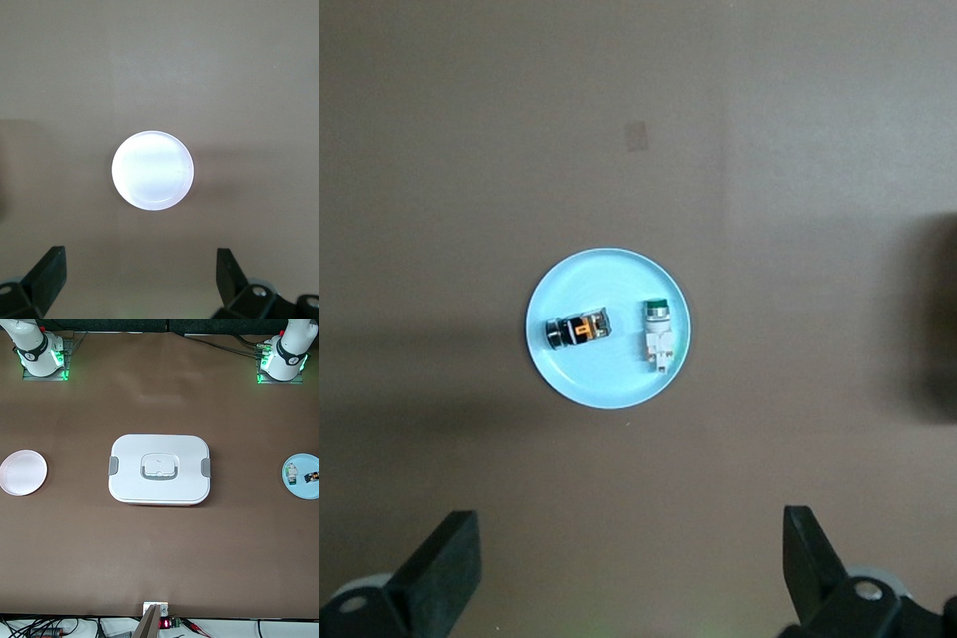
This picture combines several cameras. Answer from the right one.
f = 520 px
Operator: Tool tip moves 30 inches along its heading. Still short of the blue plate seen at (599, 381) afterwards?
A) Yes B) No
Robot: B
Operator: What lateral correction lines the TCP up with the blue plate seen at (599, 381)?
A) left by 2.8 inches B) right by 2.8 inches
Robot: A
